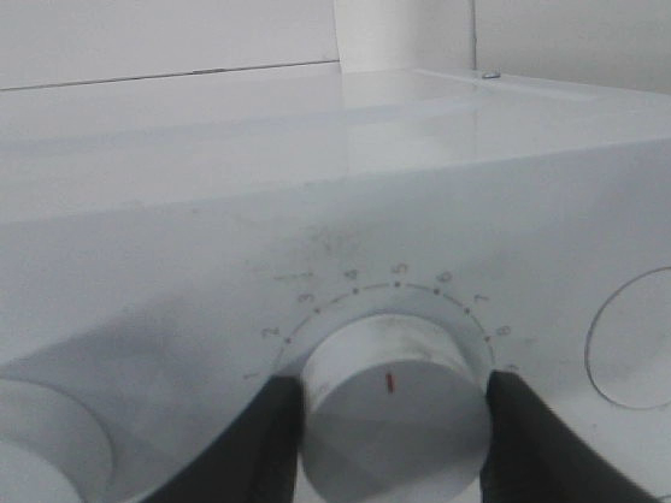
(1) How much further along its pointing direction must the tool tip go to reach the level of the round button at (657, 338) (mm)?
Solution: ~19 millimetres
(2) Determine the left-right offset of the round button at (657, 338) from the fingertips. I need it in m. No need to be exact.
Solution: 0.06 metres to the right
